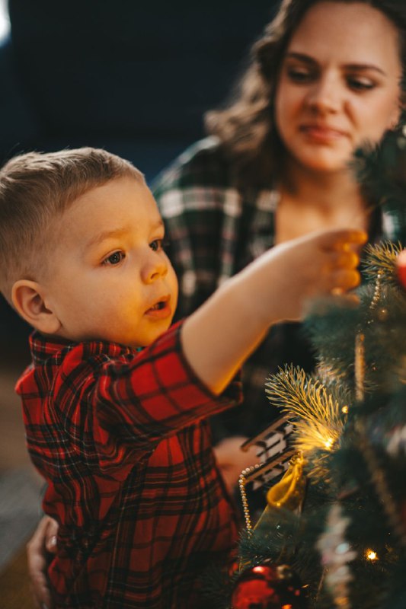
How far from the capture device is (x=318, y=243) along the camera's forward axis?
1.26ft

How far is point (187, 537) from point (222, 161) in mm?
815

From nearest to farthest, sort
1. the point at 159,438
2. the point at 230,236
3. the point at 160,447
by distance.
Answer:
1. the point at 159,438
2. the point at 160,447
3. the point at 230,236

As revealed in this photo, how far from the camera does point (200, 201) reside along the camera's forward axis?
3.80 ft

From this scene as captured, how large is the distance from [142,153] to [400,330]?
1452 millimetres

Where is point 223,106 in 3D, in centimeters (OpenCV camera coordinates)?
(6, -55, 161)

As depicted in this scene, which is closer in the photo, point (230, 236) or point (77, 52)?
point (230, 236)

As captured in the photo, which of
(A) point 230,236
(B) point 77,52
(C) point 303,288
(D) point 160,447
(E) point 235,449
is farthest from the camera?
(B) point 77,52

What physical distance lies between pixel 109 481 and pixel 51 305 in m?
0.18

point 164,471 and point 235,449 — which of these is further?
point 235,449

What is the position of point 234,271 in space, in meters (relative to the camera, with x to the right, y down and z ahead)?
(0.06, -0.07, 1.14)

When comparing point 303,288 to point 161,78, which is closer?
point 303,288

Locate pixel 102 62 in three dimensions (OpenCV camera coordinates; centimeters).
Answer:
(-34, -82, 196)

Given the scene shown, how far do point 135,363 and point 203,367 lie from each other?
64 millimetres

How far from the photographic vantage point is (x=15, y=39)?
1959 millimetres

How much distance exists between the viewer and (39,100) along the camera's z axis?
1.95m

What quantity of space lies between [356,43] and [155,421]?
74cm

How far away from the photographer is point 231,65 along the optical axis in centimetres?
200

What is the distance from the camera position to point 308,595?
1.76 ft

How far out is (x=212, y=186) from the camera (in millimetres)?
1178

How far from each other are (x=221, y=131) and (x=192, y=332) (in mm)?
943

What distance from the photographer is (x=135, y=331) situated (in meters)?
0.54

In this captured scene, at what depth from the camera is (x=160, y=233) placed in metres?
0.56
